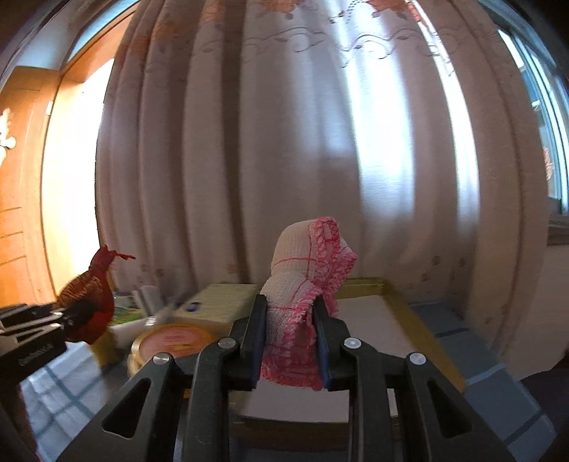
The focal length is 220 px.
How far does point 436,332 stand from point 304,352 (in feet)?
0.919

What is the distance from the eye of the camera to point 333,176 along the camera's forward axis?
317 millimetres

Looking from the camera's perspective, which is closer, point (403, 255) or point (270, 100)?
point (270, 100)

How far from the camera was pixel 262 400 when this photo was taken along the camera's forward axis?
0.174m

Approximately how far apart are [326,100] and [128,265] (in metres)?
0.510

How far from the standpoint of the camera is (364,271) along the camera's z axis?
0.367m

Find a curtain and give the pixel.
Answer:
[284,141]

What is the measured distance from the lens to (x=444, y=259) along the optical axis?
0.318 meters

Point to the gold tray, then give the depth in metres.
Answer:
[402,302], 0.272 metres

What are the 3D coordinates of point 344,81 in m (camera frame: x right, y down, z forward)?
(0.100, -0.285, 0.292)

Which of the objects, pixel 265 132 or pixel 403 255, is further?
pixel 403 255

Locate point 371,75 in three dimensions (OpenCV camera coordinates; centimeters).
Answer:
(14.7, -29.5, 27.3)

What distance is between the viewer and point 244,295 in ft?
1.054

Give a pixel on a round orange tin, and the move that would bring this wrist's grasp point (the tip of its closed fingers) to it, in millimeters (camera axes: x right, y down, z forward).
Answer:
[170, 337], offset (-132, 67, 76)

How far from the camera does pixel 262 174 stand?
12.99 inches

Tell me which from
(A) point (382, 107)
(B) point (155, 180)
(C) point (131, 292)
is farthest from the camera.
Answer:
(C) point (131, 292)

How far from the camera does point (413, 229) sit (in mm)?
321

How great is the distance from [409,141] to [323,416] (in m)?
0.385

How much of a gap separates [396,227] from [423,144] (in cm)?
14.8

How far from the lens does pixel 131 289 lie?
0.416 m
